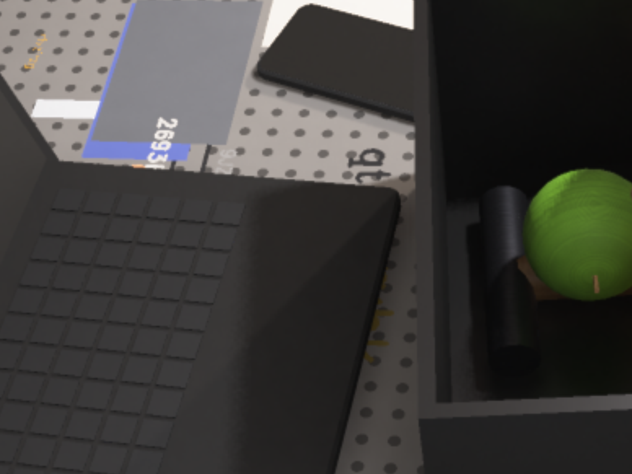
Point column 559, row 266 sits 33.9 inches from the camera.
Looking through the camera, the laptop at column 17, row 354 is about 36.8 inches away.
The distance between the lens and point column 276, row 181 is 39.4 inches.
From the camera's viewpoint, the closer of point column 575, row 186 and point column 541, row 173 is point column 575, row 186.
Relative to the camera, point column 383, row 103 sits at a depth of 40.9 inches.
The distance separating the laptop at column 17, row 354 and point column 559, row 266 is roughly 11.5 inches.
